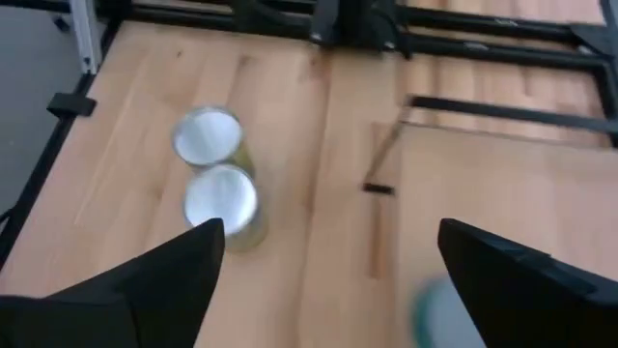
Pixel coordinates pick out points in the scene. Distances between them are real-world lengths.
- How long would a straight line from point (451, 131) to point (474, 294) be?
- 185 mm
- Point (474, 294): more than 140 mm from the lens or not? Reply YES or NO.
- NO
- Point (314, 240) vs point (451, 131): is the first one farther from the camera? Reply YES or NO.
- YES
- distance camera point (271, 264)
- 355 mm
